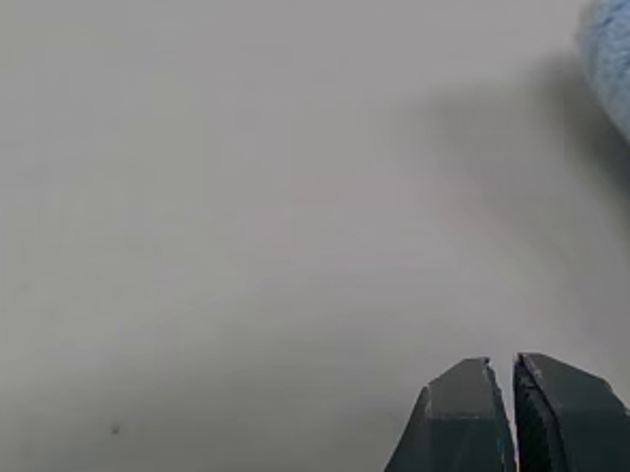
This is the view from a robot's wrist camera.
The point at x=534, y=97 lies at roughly 18.5 cm from the camera.
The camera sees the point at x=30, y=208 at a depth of 16.9 cm.
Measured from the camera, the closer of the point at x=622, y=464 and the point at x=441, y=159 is the point at x=622, y=464.
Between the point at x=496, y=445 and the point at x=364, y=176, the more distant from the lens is the point at x=364, y=176.
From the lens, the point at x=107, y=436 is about 12.8 cm away.
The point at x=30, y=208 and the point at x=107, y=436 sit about 5.8 cm from each other.
